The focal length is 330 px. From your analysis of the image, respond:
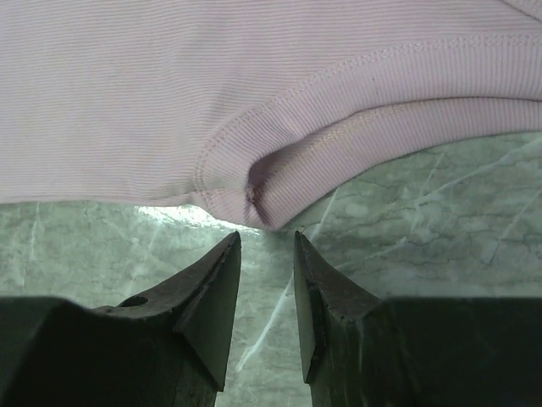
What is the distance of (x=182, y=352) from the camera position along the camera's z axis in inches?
2.71

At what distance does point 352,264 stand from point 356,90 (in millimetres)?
82

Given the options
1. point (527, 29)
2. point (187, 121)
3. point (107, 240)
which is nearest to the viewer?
point (527, 29)

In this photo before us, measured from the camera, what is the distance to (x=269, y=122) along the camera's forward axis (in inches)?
6.22

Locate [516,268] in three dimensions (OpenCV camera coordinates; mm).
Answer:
(107, 30, 147)

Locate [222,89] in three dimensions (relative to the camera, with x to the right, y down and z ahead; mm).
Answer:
(-27, -54, 161)

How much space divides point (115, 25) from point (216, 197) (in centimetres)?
10.1

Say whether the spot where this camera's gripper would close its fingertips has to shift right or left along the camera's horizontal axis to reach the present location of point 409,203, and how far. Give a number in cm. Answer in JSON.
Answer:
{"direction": "right", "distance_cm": 6.6}

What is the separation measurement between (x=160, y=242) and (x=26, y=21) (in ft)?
0.45

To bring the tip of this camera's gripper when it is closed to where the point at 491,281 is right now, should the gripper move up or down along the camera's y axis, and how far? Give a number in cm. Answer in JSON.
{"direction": "down", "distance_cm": 1.8}

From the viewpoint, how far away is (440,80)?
140 mm

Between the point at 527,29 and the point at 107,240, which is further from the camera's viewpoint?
the point at 107,240

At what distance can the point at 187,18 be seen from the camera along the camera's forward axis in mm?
158

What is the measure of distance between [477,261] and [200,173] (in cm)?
13.5

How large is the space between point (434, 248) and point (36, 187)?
0.22 meters

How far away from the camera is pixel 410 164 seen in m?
0.15

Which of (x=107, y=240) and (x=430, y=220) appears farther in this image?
(x=107, y=240)

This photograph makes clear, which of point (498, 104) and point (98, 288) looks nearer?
point (498, 104)

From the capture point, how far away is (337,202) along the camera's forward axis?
16.0cm

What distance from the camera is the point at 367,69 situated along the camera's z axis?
0.14 m

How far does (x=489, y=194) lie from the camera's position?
0.14 m

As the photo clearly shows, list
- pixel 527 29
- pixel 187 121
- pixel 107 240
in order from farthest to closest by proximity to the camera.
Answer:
1. pixel 107 240
2. pixel 187 121
3. pixel 527 29

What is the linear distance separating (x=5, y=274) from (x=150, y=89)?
0.16 m

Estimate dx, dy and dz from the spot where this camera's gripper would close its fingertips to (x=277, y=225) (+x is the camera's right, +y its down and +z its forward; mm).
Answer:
(5, -7, 15)

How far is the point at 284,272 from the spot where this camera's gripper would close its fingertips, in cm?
3.1

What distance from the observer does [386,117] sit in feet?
0.48

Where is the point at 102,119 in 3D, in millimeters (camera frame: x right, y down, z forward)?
(-95, -44, 179)
